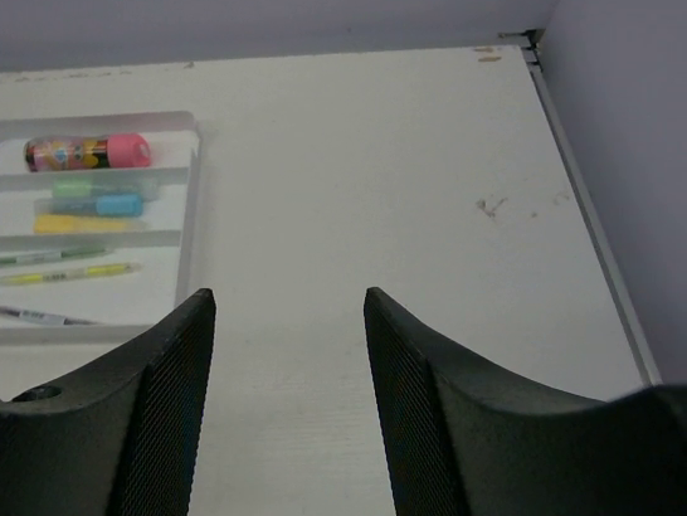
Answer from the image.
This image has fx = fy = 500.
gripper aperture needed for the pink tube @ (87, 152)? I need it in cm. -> The pink tube @ (87, 152) is approximately 3.6cm in width.
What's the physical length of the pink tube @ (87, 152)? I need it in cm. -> The longest measurement of the pink tube @ (87, 152) is around 13.8cm.
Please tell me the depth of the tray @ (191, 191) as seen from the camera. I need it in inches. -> From where the picture was taken, the tray @ (191, 191) is about 21.4in away.
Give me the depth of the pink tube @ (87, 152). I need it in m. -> The distance from the camera to the pink tube @ (87, 152) is 0.549m.
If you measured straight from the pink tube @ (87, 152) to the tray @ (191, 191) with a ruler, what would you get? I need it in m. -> The pink tube @ (87, 152) and the tray @ (191, 191) are 0.126m apart.
